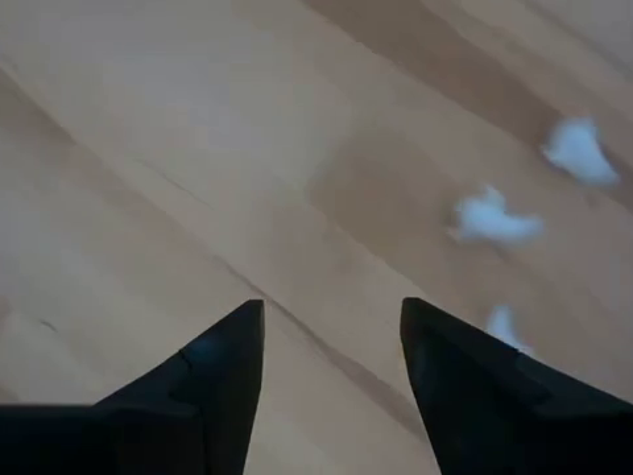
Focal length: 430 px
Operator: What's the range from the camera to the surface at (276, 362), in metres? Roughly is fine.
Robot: about 0.20 m
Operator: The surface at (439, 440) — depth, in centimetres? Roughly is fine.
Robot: about 9 cm
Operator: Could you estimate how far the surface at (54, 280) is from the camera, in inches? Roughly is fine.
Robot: about 8 in
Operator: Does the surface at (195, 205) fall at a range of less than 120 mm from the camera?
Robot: no
